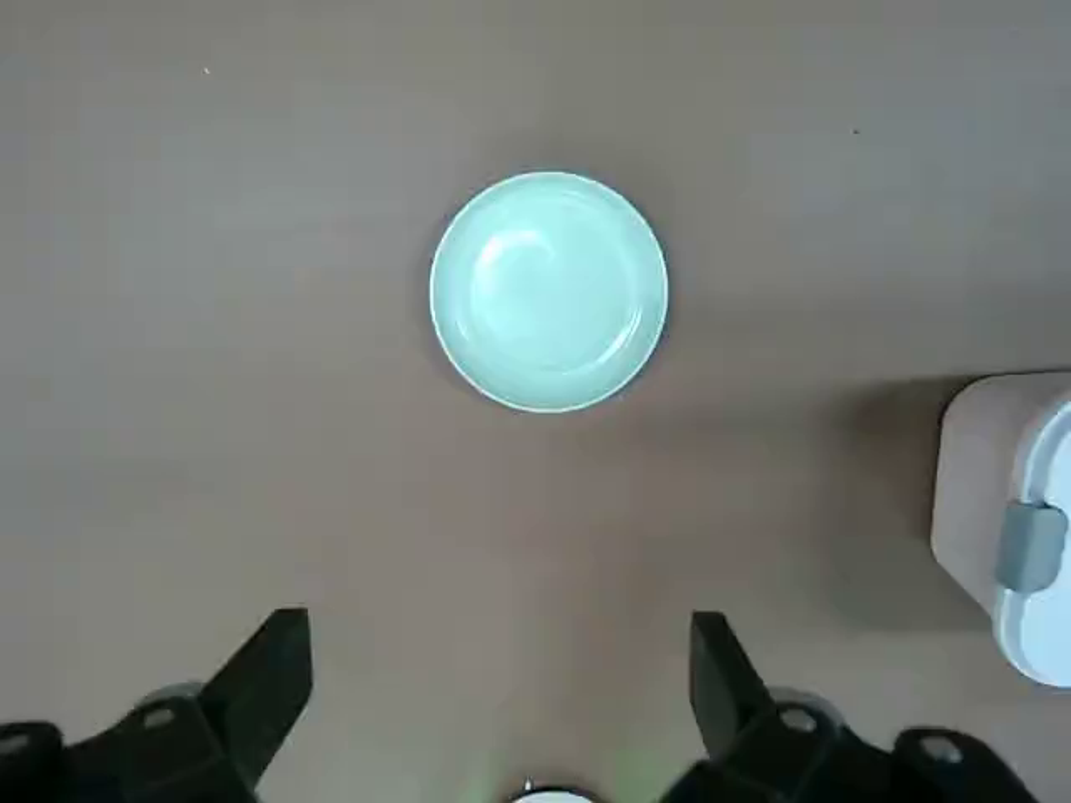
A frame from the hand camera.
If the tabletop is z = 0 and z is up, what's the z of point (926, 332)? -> About 0.0 cm
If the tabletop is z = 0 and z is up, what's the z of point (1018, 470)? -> About 14.3 cm
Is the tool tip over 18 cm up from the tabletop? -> Yes
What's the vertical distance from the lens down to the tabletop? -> About 57.7 cm
